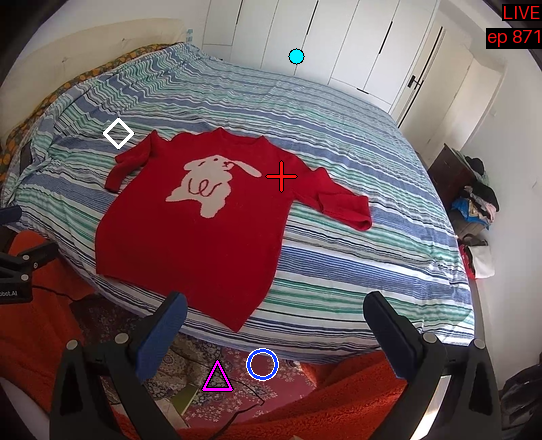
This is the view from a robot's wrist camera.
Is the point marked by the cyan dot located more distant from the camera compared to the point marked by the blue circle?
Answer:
Yep
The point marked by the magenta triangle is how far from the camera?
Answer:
22.5 inches
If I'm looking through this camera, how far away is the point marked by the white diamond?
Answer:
19.2 inches
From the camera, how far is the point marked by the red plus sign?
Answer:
19.1 inches
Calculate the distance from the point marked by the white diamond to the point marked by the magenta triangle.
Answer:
34.9 inches
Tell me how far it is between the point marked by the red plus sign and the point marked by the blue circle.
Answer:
24.4 inches
